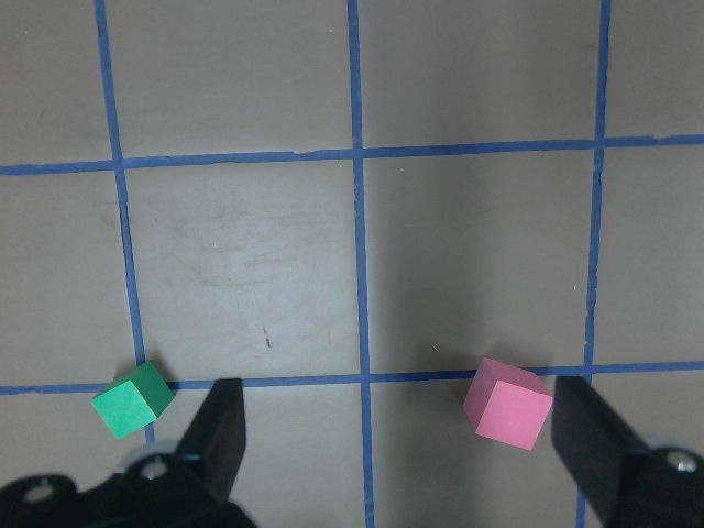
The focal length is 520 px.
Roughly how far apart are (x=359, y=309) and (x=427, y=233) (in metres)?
0.106

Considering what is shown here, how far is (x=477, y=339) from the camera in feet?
1.781

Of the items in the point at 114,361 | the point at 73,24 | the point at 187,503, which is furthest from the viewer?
the point at 114,361

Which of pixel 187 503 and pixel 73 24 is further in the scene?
pixel 73 24

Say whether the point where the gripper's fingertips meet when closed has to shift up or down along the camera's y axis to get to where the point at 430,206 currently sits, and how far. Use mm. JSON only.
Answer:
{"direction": "up", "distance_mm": 95}

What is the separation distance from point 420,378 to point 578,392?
0.431m

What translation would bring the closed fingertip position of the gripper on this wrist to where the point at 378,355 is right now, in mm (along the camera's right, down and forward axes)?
(7, 61, 387)

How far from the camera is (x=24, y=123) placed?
1.640 feet

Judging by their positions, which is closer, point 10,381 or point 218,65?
point 218,65

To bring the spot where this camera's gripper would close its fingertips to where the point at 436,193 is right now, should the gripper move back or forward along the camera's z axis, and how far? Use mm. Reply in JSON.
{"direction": "forward", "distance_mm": 355}

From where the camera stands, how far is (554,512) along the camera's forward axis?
580 mm

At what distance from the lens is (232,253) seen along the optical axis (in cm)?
52.5

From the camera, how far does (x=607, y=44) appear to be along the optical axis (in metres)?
0.489

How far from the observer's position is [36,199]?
0.514 m

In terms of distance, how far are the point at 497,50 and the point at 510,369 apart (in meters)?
0.318

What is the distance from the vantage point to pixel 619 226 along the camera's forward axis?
0.521 metres

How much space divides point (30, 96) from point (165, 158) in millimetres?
140

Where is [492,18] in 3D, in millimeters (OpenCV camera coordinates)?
(124, -230, 484)

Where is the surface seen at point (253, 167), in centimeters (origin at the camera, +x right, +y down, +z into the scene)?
(-10.7, -9.3, 50.9)

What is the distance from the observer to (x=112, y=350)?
0.544m

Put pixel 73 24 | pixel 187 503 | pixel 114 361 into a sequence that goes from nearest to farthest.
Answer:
pixel 187 503, pixel 73 24, pixel 114 361

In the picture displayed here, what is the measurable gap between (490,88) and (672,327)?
1.036 feet

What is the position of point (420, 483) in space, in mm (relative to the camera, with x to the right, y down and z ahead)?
(66, 247, 573)

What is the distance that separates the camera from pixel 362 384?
55.2cm

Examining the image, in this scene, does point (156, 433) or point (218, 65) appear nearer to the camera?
point (218, 65)

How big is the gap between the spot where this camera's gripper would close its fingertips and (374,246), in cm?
36.9

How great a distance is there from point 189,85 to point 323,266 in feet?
0.718
